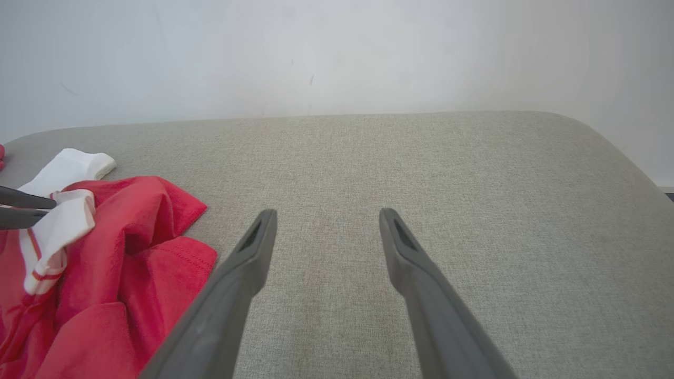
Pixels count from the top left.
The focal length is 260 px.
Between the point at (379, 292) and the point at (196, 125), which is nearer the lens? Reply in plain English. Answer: The point at (379, 292), it seems.
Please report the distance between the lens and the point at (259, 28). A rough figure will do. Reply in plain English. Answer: 43 centimetres.
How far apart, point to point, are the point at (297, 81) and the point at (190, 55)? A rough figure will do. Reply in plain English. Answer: Best guess: 20 centimetres.
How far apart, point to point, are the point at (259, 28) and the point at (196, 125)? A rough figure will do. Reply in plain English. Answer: Around 20 centimetres, point to point.
